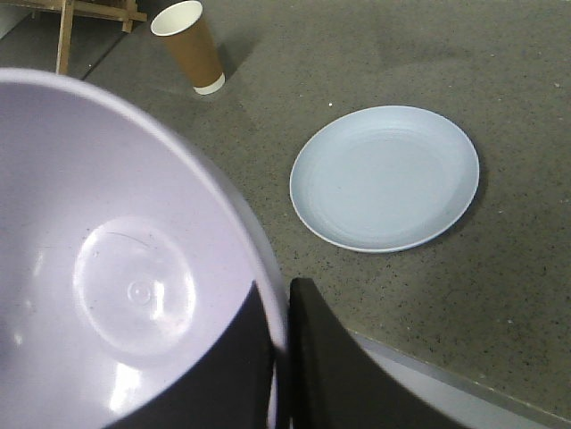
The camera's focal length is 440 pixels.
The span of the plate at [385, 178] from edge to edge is 219 millimeters.
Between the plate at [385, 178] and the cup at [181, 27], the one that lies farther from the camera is the cup.
